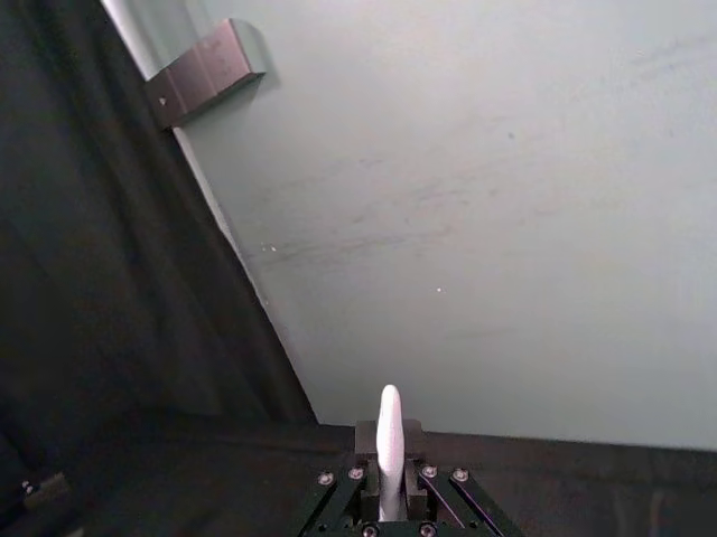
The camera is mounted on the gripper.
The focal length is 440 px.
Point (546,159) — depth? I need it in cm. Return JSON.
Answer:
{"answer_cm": 59}
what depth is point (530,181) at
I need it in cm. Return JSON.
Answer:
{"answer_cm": 61}
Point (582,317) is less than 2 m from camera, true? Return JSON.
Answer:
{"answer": true}
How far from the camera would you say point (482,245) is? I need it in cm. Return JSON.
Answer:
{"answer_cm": 68}
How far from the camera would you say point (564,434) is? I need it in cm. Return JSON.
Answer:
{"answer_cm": 76}
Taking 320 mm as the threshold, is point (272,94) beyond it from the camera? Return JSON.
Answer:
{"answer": true}
